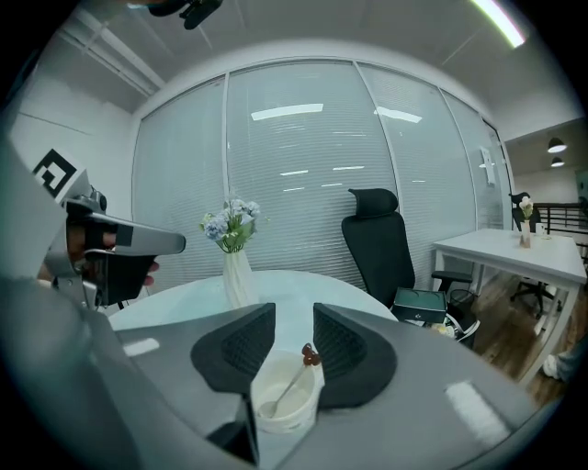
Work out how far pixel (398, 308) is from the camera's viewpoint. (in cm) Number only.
48
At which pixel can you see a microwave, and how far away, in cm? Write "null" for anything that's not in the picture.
null
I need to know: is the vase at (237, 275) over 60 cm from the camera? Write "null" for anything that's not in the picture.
no
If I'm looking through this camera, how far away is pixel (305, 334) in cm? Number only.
29
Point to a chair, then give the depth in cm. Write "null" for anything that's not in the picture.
(376, 238), 64 cm
